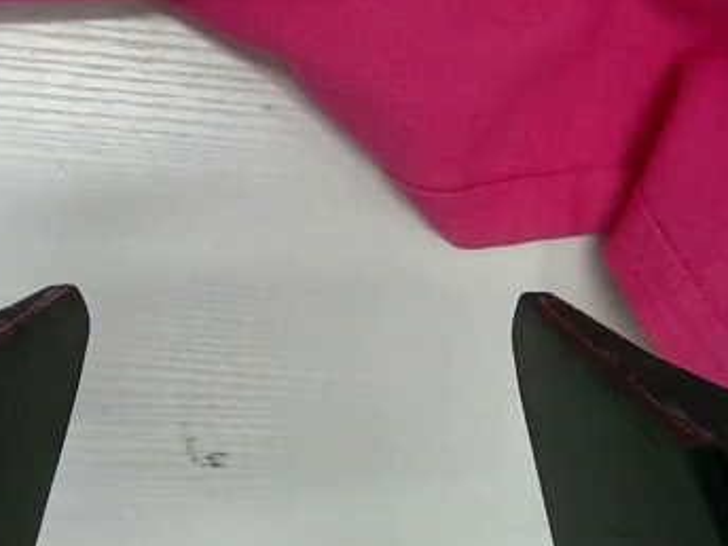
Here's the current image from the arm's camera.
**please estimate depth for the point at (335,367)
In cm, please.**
I'd estimate 31.7 centimetres.

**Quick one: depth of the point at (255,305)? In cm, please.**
The camera is 30.4 centimetres from the point at (255,305).

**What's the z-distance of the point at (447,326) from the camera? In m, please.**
Its depth is about 0.329 metres.

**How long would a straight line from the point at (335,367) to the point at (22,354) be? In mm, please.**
roughly 201 millimetres

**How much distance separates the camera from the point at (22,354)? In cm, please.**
12.1 centimetres, roughly.

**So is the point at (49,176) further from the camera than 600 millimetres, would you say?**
No.

